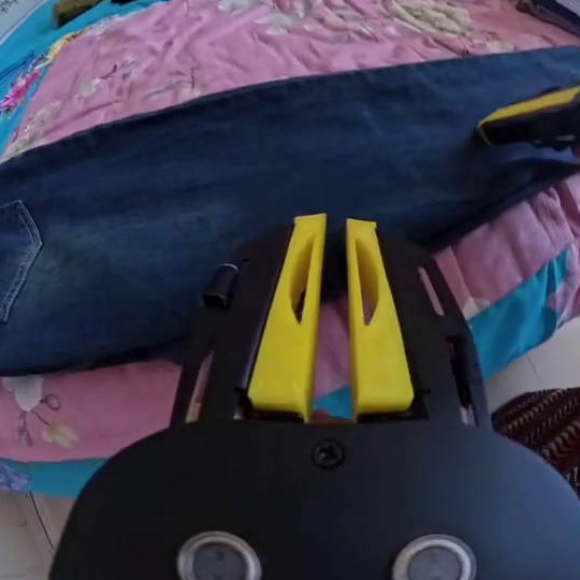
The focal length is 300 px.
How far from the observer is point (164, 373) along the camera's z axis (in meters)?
0.255

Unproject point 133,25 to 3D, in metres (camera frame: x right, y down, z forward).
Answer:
(-0.400, -0.567, 0.473)

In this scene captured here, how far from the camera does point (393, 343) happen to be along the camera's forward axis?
76mm

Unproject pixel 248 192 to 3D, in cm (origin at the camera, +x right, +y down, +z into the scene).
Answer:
(-4.1, -9.0, 27.5)

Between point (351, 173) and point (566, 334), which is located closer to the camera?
point (351, 173)

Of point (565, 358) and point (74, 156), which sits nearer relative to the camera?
point (74, 156)

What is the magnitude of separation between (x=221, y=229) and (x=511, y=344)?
0.328 m

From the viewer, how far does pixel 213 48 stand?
39.8 cm

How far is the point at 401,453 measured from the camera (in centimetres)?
5.2

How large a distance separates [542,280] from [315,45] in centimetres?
47.9

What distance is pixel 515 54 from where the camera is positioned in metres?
0.286

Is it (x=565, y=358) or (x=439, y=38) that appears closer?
(x=439, y=38)

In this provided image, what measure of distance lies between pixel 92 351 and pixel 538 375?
110.7 cm

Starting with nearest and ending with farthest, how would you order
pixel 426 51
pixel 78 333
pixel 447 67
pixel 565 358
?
1. pixel 78 333
2. pixel 447 67
3. pixel 426 51
4. pixel 565 358

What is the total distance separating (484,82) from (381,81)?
156mm

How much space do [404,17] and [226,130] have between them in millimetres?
481

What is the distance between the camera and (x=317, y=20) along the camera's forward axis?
1.373 feet

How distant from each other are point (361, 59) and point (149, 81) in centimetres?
34.5

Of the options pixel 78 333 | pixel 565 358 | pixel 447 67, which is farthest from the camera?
pixel 565 358

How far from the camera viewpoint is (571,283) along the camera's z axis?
0.258 metres

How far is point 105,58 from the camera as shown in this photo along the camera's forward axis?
1.444 feet

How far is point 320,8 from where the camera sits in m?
0.435

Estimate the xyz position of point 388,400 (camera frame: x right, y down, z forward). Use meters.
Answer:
(0.022, 0.026, 0.067)
